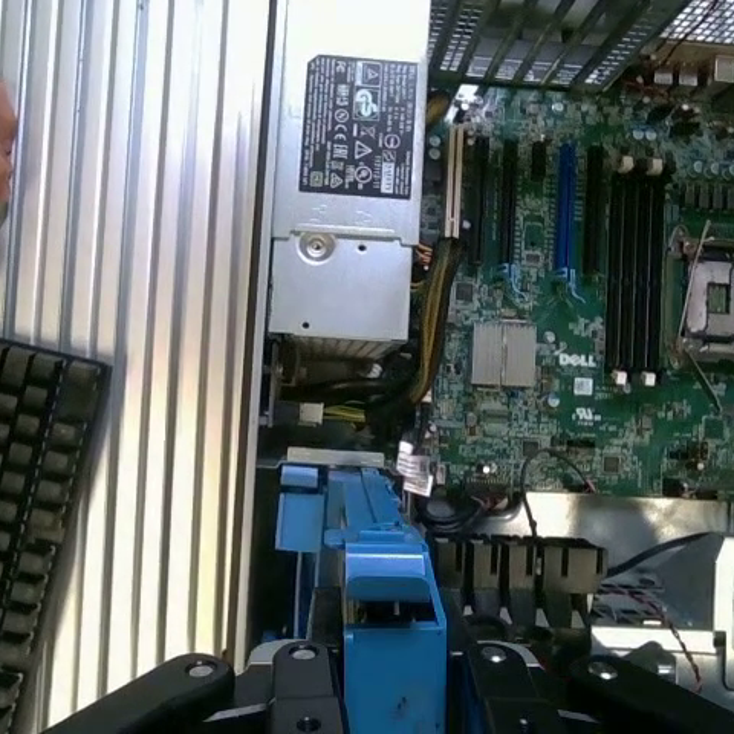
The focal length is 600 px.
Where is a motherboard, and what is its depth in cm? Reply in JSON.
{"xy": [636, 314], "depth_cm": 41.5}
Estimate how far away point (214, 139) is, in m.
0.438
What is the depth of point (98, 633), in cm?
42.2
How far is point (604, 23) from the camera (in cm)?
35.1
